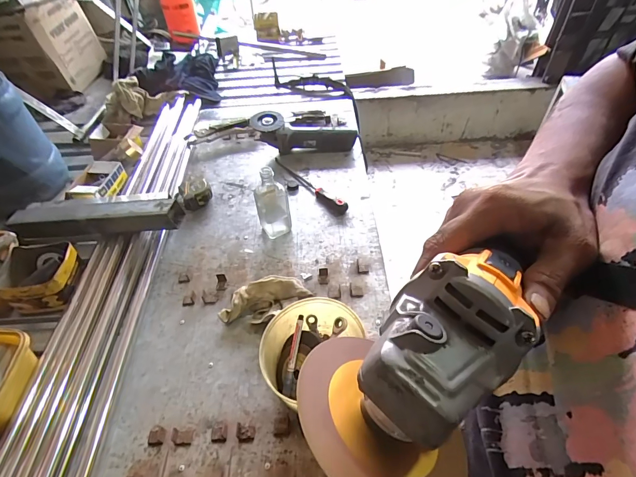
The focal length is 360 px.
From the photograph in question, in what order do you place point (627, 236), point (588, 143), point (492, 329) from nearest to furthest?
point (492, 329), point (627, 236), point (588, 143)

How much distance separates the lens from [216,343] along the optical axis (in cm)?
67.9

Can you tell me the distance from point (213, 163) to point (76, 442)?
722 mm

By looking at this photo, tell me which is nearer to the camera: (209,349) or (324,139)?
(209,349)

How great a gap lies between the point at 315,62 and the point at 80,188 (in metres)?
1.002

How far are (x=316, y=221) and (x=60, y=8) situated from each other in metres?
1.204

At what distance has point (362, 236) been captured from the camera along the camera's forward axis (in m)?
0.835

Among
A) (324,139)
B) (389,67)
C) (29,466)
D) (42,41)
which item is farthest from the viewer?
(389,67)

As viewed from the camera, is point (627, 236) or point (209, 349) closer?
point (627, 236)

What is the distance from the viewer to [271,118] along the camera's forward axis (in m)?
1.003

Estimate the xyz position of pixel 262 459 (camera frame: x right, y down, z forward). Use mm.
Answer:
(-85, 337, 548)

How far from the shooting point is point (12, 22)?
114.1cm

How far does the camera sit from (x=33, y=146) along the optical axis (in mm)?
920

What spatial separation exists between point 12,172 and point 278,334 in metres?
0.794

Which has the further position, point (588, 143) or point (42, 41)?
point (42, 41)

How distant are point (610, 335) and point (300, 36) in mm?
1715

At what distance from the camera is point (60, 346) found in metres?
0.703

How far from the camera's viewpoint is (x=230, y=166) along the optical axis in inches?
40.66

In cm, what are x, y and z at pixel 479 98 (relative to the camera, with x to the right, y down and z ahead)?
(93.3, -81.2, 208.0)

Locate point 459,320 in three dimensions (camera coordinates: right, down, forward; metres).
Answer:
(0.073, 0.043, 0.186)

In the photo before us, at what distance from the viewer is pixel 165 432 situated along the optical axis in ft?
1.869

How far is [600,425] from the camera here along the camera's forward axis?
20.4 centimetres

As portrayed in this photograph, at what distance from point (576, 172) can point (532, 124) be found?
229.5 cm
